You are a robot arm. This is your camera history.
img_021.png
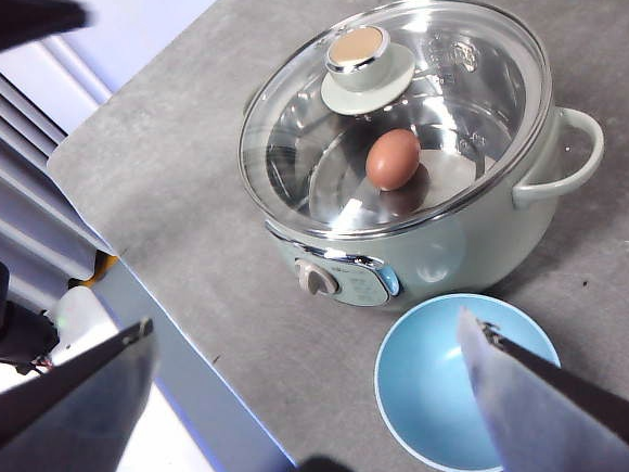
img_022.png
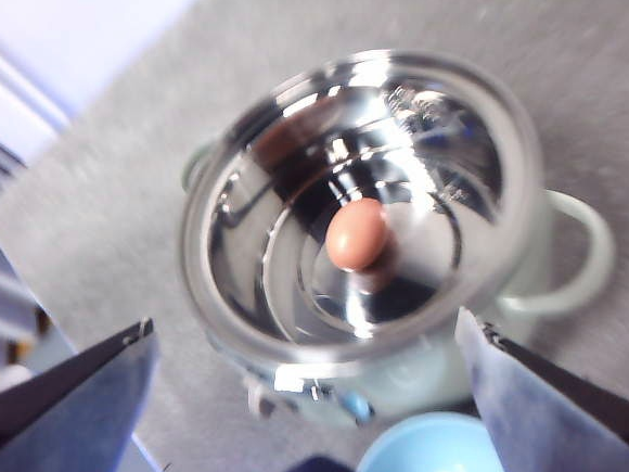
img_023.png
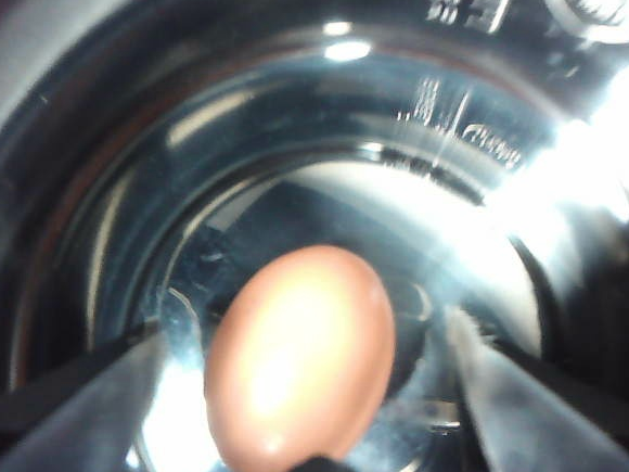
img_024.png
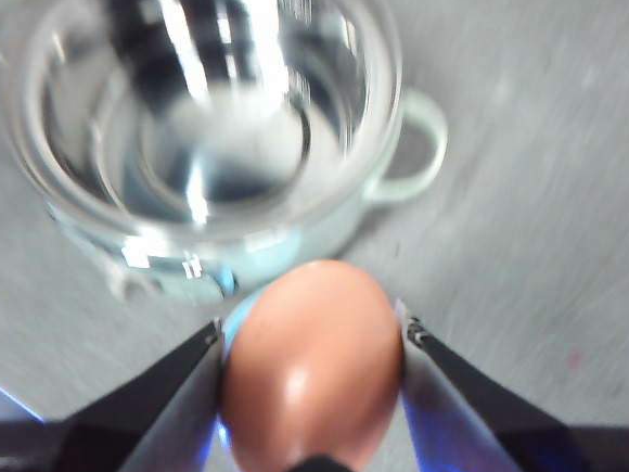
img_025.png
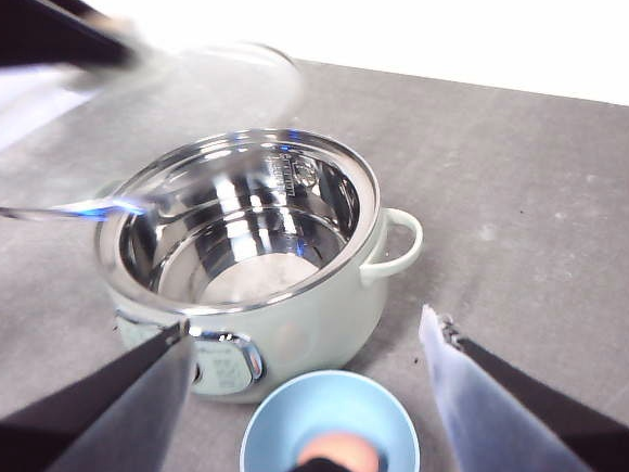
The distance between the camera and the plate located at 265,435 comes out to 356 mm.
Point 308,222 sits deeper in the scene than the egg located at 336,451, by 155 mm.
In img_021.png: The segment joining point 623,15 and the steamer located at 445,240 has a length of 378 mm.
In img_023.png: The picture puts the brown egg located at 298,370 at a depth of 101 mm.
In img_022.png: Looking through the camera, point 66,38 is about 1264 mm away.
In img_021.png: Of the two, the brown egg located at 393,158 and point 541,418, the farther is the brown egg located at 393,158.
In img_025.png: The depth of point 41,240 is 610 mm.
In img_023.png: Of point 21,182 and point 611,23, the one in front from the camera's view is point 611,23.
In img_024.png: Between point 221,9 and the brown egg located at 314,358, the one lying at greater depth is point 221,9.
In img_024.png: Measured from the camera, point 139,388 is 91 mm away.
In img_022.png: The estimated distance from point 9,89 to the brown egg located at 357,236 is 1283 mm.
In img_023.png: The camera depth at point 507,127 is 142 mm.
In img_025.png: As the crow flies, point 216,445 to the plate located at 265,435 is 65 mm.
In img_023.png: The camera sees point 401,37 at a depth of 130 mm.
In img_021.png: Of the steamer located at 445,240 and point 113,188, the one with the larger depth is point 113,188.
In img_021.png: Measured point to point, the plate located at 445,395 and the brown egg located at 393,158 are 191 mm apart.
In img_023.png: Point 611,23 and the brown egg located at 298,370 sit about 96 mm from each other.
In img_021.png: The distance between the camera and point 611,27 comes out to 505 mm.
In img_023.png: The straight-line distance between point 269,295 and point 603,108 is 94 mm.
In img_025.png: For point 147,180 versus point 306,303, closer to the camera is point 306,303.
